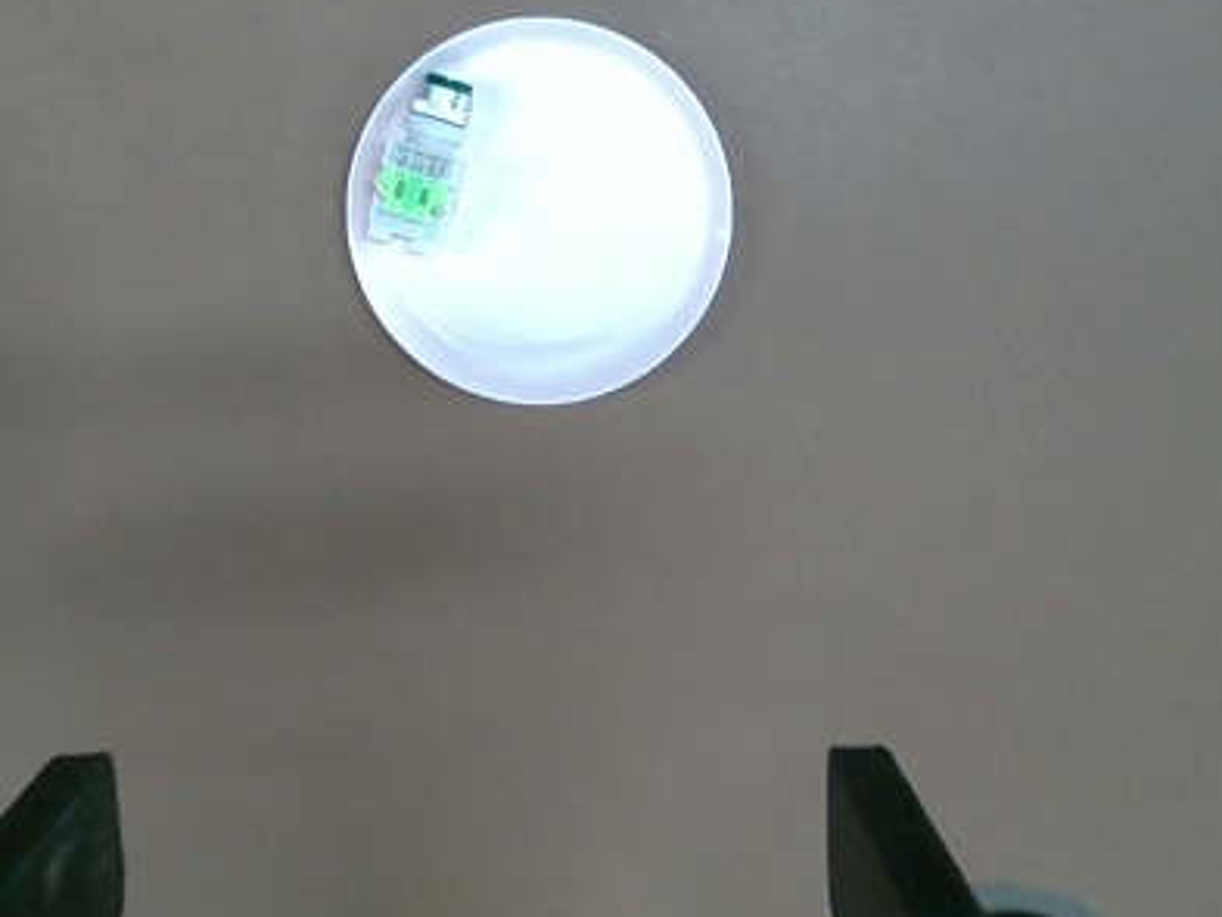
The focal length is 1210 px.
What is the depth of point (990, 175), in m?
0.58
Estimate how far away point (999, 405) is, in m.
0.60
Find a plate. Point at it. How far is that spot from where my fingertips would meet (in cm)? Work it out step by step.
Where the fingertips would meet: pixel (475, 772), depth ~ 16.4 cm
Plate: pixel (579, 265), depth ~ 59.3 cm
Ahead = object depth - fingertip depth = 59.3 - 16.4 = 42.9 cm
Right of the fingertips ~ 2.3 cm
Down from the fingertips ~ -9.4 cm
Distance = sqrt(ahead**2 + right**2 + down**2) = sqrt(42.9**2 + 2.3**2 + (-9.4)**2) = 44.0 cm
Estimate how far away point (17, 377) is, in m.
0.61
